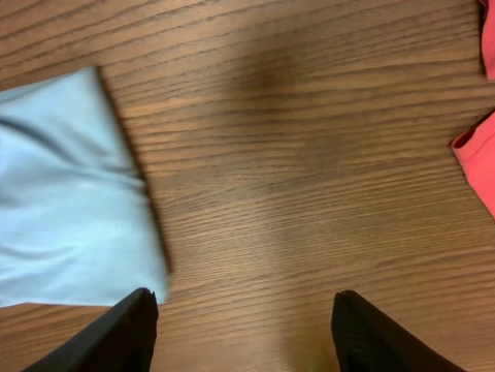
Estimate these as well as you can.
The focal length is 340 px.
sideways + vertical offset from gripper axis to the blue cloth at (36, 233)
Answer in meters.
Go 0.165 meters left and 0.073 meters down.
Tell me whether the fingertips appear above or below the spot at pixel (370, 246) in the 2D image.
In the 2D image, the fingertips are below the spot at pixel (370, 246).
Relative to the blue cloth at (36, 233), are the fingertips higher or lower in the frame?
The fingertips are lower in the frame.
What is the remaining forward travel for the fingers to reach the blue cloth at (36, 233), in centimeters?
15.0 centimeters along the approach axis.
